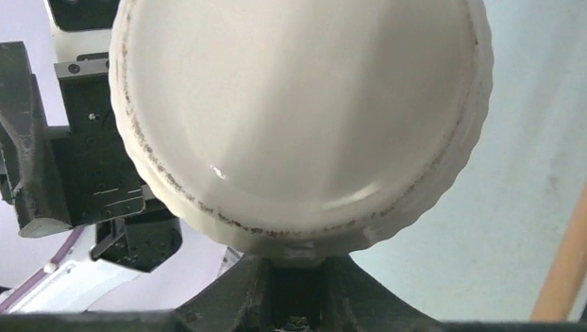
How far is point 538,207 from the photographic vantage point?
0.443m

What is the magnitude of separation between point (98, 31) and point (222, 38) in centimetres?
19.6

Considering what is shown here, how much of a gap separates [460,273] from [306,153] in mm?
478

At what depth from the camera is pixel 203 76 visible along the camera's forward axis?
86 millimetres

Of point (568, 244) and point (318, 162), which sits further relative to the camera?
point (568, 244)

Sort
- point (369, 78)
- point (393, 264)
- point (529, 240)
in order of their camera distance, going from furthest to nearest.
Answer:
point (393, 264) → point (529, 240) → point (369, 78)

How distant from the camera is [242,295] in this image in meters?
0.083

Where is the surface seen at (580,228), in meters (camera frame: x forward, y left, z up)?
(0.241, -0.176, -0.038)

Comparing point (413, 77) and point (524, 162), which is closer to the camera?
point (413, 77)

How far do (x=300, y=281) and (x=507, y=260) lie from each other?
1.424 ft

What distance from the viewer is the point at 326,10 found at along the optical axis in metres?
0.082

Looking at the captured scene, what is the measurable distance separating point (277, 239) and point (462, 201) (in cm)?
48.3

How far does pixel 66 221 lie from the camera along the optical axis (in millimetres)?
199

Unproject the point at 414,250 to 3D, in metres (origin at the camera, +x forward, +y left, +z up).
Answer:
(0.552, -0.167, -0.116)

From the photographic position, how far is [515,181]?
46.9cm

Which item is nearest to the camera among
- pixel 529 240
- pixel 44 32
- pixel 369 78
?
pixel 369 78

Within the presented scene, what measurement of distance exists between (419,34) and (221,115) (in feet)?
0.143

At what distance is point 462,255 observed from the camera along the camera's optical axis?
496mm

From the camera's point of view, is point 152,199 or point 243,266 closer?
point 243,266

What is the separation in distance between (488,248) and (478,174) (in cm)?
9.4

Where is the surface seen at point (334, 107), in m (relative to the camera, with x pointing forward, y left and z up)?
(0.083, -0.008, 0.012)

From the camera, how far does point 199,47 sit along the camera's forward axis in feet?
0.282

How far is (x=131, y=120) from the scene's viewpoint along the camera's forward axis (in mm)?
86
